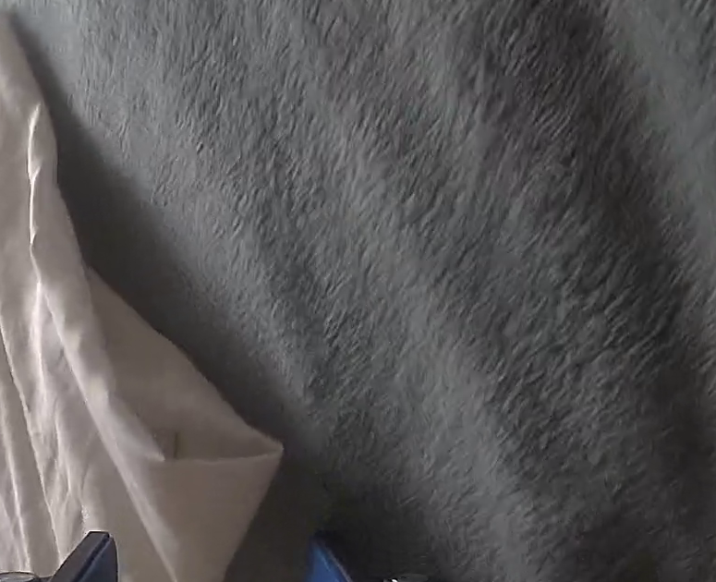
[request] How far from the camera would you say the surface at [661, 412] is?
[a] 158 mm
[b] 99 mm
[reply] b
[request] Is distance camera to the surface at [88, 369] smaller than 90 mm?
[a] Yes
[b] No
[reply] b
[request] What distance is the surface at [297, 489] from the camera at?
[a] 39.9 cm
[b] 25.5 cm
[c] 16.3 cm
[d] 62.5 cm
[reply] c
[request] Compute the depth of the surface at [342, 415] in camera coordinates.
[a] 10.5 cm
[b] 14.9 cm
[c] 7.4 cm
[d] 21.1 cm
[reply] b
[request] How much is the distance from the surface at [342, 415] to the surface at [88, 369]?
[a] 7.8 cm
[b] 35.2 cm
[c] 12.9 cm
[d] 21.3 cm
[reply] a
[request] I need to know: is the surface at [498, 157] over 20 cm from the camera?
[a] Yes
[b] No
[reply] b
